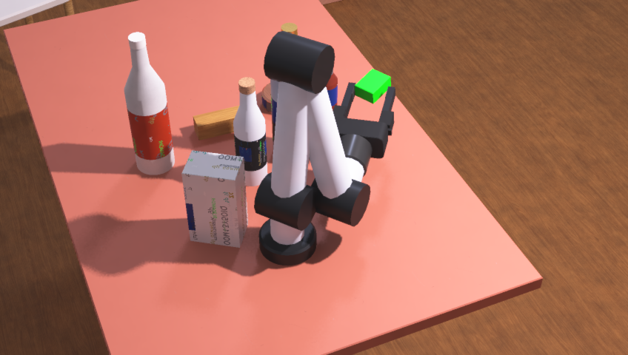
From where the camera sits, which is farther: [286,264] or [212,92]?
[212,92]

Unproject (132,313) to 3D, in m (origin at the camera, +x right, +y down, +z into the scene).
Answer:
(-0.308, 0.233, 1.584)

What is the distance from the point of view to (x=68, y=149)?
1.90m

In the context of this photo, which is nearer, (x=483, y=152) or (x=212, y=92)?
(x=212, y=92)

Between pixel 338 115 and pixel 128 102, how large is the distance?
0.40 meters

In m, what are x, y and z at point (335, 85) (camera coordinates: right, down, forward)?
(0.044, -0.193, 1.947)

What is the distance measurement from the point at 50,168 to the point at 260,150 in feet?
1.42

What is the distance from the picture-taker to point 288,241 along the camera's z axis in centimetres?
164.9

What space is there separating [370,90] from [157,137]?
16.58 inches

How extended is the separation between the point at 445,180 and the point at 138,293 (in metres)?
0.63

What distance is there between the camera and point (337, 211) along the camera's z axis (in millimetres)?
1617

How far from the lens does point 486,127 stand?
3.08m

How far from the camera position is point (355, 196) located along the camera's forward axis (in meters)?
1.60

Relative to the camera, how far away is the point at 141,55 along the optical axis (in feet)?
5.50

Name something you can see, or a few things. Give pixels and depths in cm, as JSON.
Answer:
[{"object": "block", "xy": [215, 123], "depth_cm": 190.4}, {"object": "box", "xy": [215, 198], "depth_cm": 162.1}]

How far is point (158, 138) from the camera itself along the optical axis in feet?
5.86

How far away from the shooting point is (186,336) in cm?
155.0
